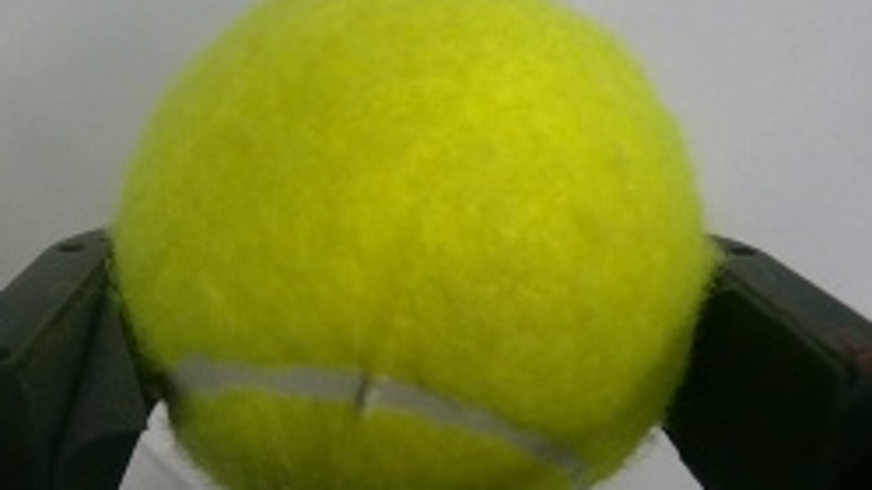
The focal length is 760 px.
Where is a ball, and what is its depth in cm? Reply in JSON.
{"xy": [407, 239], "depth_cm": 5.9}
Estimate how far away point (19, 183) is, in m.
0.191
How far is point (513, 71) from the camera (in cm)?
6.3
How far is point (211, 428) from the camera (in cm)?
7.0
